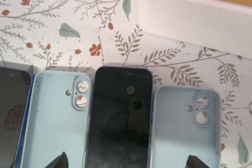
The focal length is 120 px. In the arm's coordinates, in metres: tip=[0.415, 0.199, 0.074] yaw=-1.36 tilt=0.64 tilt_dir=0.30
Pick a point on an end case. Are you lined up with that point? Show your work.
End case: pixel (182, 142)
Where the gripper would land if it went straight down: (131, 146)
Error right in the image ≈ 0.060 m
Error up in the image ≈ 0.005 m
Image right, in the arm's axes = (cos(yaw), sin(yaw)) = (cos(-1.36), sin(-1.36)) = (0.209, -0.978)
Image up, in the arm's axes = (-sin(yaw), cos(yaw)) = (0.978, 0.209)
Move = error right × image right + error up × image up = 0.060 × (0.209, -0.978) + 0.005 × (0.978, 0.209) = (0.017, -0.058) m
Target = tip + move = (0.415, 0.199) + (0.017, -0.058) = (0.432, 0.141) m
Length of the move = √(0.017² + (-0.058)²) = 0.060 m
Lined up (within 0.02 m)? 0.060 ≥ 0.02, so no
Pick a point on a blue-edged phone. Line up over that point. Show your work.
Blue-edged phone: pixel (120, 118)
Where the gripper would land if it went straight down: (131, 146)
Error right in the image ≈ -0.013 m
Error up in the image ≈ 0.031 m
Image right, in the arm's axes = (cos(yaw), sin(yaw)) = (cos(-1.36), sin(-1.36)) = (0.209, -0.978)
Image up, in the arm's axes = (-sin(yaw), cos(yaw)) = (0.978, 0.209)
Move = error right × image right + error up × image up = -0.013 × (0.209, -0.978) + 0.031 × (0.978, 0.209) = (0.028, 0.019) m
Target = tip + move = (0.415, 0.199) + (0.028, 0.019) = (0.443, 0.218) m
Length of the move = √(0.028² + 0.019²) = 0.034 m
Lined up already (within 0.02 m)? 0.034 ≥ 0.02, so no
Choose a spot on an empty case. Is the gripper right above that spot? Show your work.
Empty case: pixel (55, 130)
Where the gripper would land if it went straight down: (131, 146)
Error right in the image ≈ -0.097 m
Error up in the image ≈ 0.017 m
Image right, in the arm's axes = (cos(yaw), sin(yaw)) = (cos(-1.36), sin(-1.36)) = (0.209, -0.978)
Image up, in the arm's axes = (-sin(yaw), cos(yaw)) = (0.978, 0.209)
Move = error right × image right + error up × image up = -0.097 × (0.209, -0.978) + 0.017 × (0.978, 0.209) = (-0.004, 0.098) m
Target = tip + move = (0.415, 0.199) + (-0.004, 0.098) = (0.411, 0.297) m
Length of the move = √((-0.004)² + 0.098²) = 0.098 m
Lined up (within 0.02 m)? 0.098 ≥ 0.02, so no
